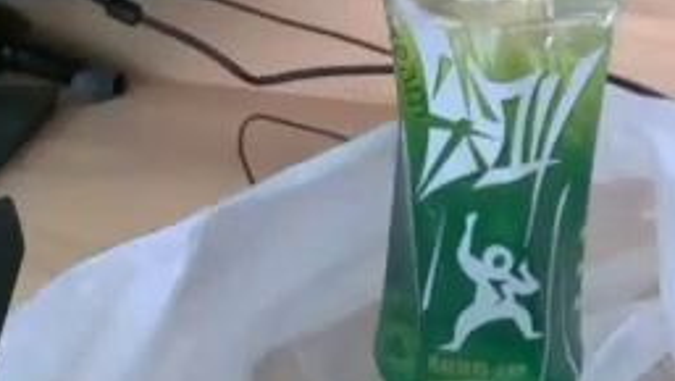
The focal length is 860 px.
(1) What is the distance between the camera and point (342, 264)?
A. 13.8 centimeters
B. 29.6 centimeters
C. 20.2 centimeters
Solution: B.
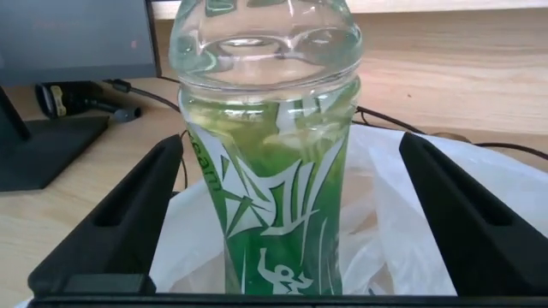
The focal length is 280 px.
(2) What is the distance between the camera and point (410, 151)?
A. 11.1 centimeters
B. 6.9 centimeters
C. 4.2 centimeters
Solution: A.
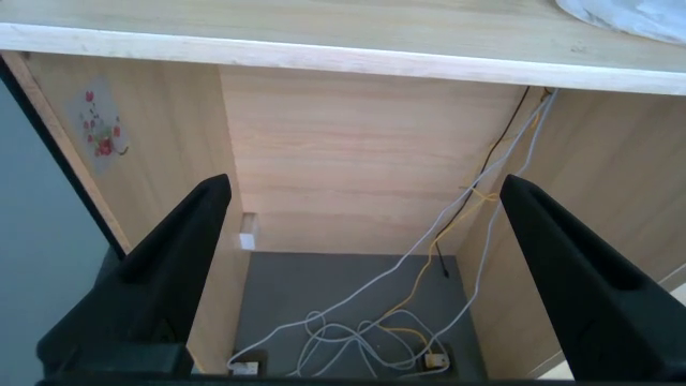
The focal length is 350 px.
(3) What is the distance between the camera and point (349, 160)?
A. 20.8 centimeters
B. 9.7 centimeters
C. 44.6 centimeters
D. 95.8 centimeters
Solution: D.
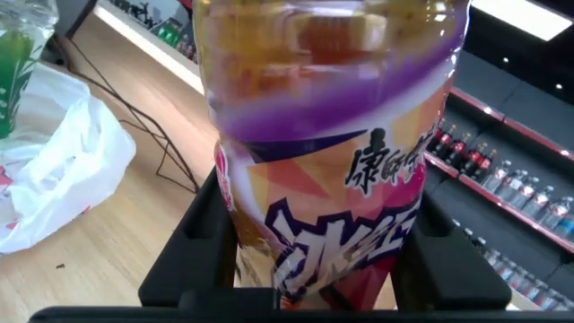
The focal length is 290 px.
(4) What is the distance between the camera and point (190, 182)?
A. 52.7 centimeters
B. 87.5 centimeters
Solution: A.
